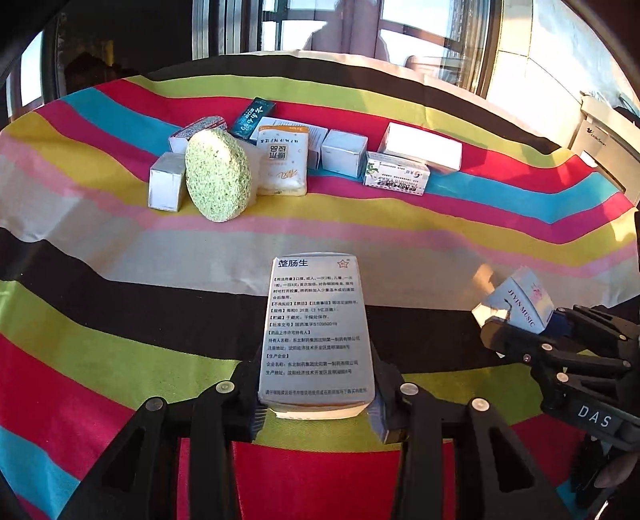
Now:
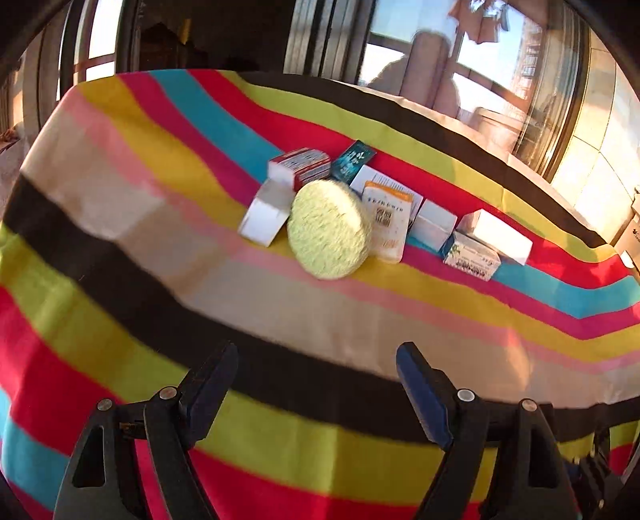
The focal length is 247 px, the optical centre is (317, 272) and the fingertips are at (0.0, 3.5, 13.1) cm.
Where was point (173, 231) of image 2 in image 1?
[92, 220]
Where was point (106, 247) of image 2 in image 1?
[36, 247]
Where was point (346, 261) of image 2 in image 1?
[231, 195]
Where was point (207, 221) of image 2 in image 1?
[121, 205]
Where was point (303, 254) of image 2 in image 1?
[203, 205]
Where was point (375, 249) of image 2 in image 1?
[271, 182]
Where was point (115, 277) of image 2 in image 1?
[47, 269]
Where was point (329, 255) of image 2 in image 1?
[218, 197]
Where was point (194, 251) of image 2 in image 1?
[112, 232]
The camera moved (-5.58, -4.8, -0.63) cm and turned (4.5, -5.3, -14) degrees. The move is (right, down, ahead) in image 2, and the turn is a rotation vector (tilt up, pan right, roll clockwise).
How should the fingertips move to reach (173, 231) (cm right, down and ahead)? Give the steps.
In image 1: (92, 220)
Lens distortion: too large to triangulate
Depth by eye ≈ 18.6 cm
Right of the camera ≈ -12.4 cm
Down from the camera ≈ -3.6 cm
From the fingertips = (right, down, depth) - fingertips = (-12.4, -3.6, 18.6) - (0.0, 3.5, 13.1) = (-12.4, -7.1, 5.5) cm
Would closing now pinch that exact spot? no
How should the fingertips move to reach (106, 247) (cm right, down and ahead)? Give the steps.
In image 1: (36, 247)
Lens distortion: too large to triangulate
Depth by eye ≈ 13.3 cm
Right of the camera ≈ -15.7 cm
Down from the camera ≈ -1.9 cm
From the fingertips = (right, down, depth) - fingertips = (-15.7, -1.9, 13.3) - (0.0, 3.5, 13.1) = (-15.7, -5.4, 0.2) cm
Would closing now pinch that exact spot? no
